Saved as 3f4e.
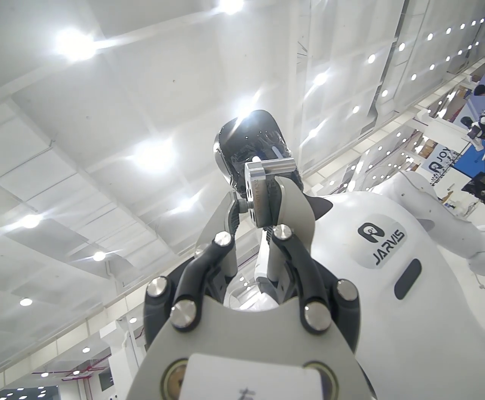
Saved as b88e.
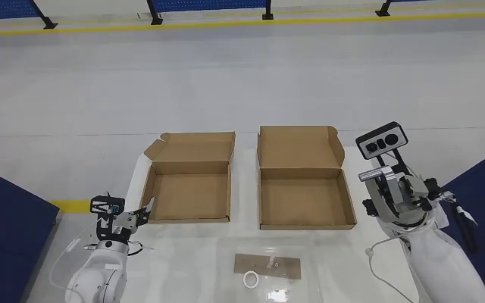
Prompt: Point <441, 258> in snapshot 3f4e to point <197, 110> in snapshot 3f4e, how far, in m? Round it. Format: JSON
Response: {"answer_m": 3.2}

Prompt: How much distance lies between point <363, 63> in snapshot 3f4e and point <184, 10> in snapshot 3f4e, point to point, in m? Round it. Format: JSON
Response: {"answer_m": 3.8}

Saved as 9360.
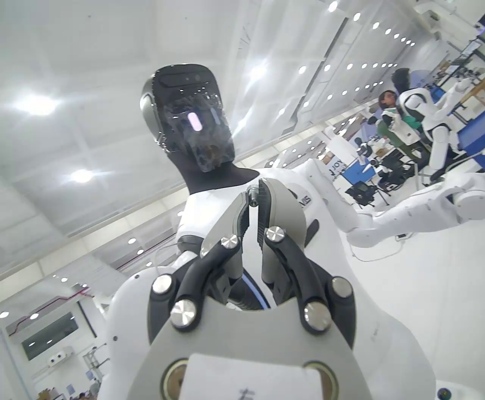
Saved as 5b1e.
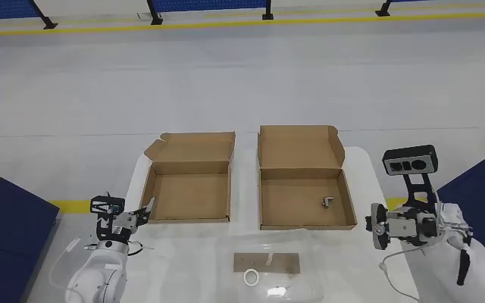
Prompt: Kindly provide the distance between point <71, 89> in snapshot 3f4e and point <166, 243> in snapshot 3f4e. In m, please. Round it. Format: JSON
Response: {"answer_m": 3.4}

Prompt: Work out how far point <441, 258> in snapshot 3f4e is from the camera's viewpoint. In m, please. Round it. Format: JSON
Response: {"answer_m": 0.3}

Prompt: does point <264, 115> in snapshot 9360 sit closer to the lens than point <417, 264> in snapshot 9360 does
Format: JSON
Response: {"answer": false}

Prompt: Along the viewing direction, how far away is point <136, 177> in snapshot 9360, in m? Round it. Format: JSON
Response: {"answer_m": 3.7}

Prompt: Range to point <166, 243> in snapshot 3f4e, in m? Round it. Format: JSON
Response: {"answer_m": 4.3}

